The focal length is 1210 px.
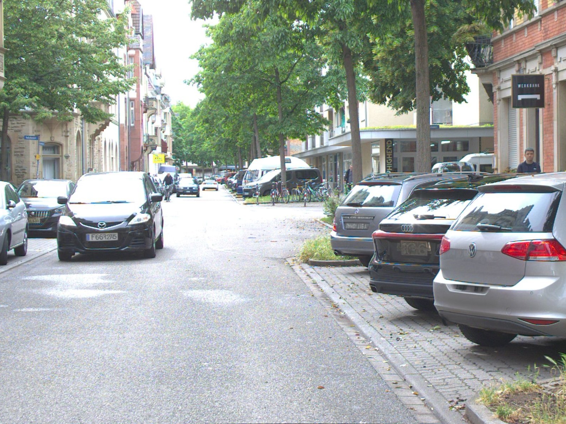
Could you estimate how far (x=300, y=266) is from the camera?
1959cm

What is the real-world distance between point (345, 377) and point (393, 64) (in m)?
36.9

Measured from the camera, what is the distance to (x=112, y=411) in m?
7.97

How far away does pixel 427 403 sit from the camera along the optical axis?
8.22 meters

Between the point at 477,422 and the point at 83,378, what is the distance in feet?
10.5

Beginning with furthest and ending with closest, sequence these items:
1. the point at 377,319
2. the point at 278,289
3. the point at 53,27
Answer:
the point at 53,27 > the point at 278,289 > the point at 377,319

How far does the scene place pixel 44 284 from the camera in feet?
55.8

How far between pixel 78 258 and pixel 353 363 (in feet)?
43.2

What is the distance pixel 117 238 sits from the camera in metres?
21.7

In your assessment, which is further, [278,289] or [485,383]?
[278,289]

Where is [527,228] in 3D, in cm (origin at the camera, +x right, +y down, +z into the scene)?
(180, 12, 894)

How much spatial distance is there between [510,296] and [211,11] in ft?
91.2

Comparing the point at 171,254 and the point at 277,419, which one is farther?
the point at 171,254

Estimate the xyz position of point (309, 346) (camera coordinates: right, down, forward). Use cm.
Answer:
(24, 120, 1097)

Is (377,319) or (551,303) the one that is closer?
(551,303)

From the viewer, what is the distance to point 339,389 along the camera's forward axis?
28.7 feet

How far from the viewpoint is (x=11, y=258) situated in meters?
20.7

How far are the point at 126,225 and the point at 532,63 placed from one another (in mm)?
14204

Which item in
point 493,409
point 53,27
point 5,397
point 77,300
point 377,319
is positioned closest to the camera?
point 493,409

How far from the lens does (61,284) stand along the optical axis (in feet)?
55.9

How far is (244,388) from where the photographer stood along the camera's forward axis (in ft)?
28.8

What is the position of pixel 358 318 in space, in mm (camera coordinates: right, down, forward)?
(799, 1122, 12843)

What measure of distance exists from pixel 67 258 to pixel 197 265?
380 centimetres
